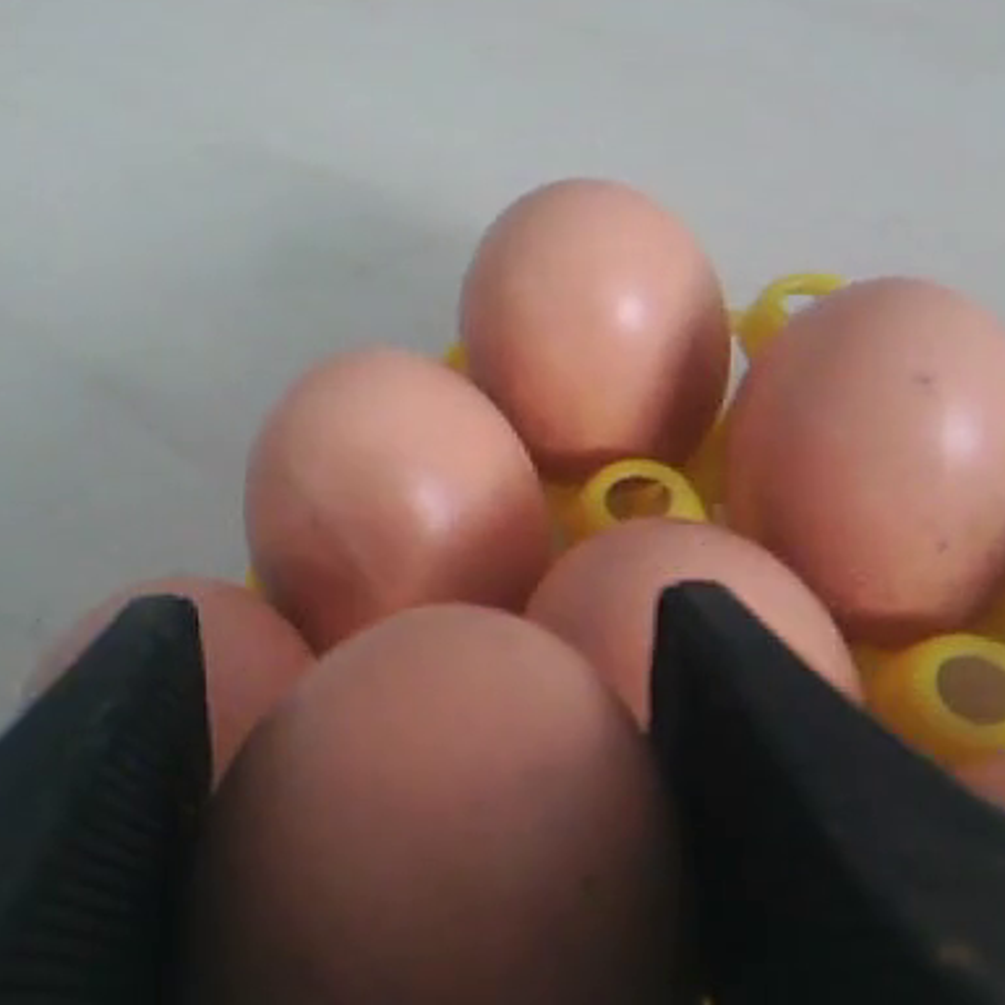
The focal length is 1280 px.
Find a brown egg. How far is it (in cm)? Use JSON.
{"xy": [596, 332], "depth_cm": 18.4}
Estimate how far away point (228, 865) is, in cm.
9.5
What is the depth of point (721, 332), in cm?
19.2
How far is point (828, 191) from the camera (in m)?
0.280
